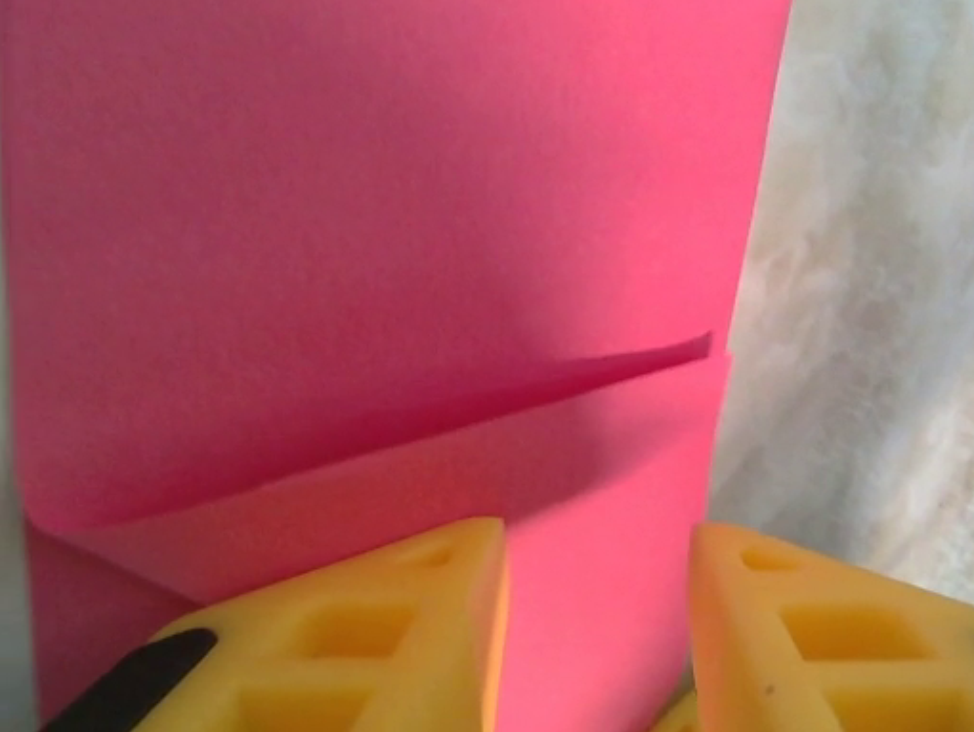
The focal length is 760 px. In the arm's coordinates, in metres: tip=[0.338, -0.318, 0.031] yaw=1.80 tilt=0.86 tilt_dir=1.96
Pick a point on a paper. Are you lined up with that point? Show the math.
Paper: at (386, 107)
Going straight down, the gripper lands at: (535, 518)
Error right in the image ≈ -0.016 m
Error up in the image ≈ 0.055 m
Image right, in the arm's axes = (cos(yaw), sin(yaw)) = (cos(1.80), sin(1.80)) = (-0.227, 0.974)
Image up, in the arm's axes = (-sin(yaw), cos(yaw)) = (-0.974, -0.227)
Move = error right * image right + error up * image up = -0.016 * (-0.227, 0.974) + 0.055 * (-0.974, -0.227) = (-0.050, -0.028) m
New position = tip + move = (0.338, -0.318) + (-0.050, -0.028) = (0.288, -0.346) m
Distance to move = sqrt((-0.050)^2 + (-0.028)^2) = 0.057 m
Lined up (within 0.02 m)? 0.057 >= 0.02, so no
